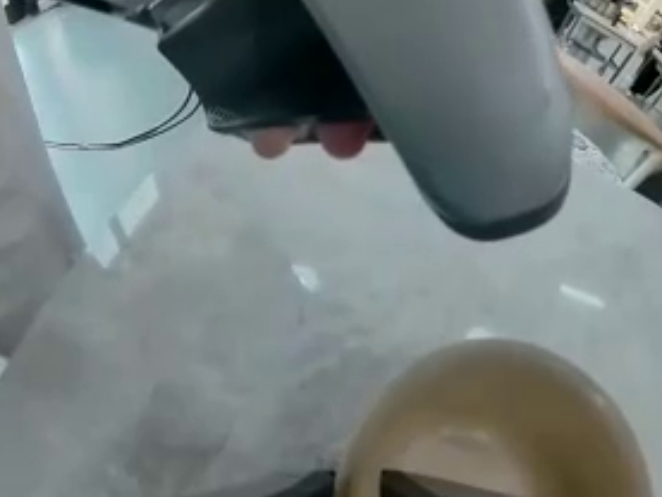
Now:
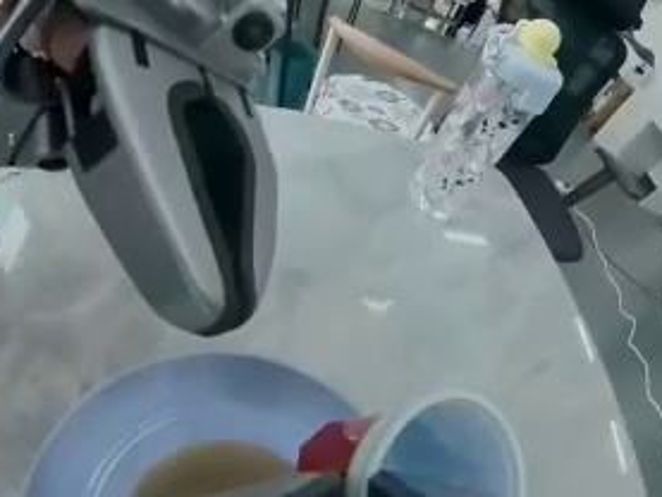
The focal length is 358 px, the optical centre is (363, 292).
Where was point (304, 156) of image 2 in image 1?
[590, 239]
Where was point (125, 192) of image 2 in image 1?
moved
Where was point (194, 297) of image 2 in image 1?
moved
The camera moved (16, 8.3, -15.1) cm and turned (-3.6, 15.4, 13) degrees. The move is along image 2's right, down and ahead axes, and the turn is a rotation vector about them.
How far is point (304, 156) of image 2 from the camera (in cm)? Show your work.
In image 1: (590, 239)
Lens distortion: too large to triangulate
Depth by eye ≈ 43.0 cm
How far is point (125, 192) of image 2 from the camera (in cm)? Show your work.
In image 1: it moved, so can't triangulate
Depth by eye ≈ 9.2 cm
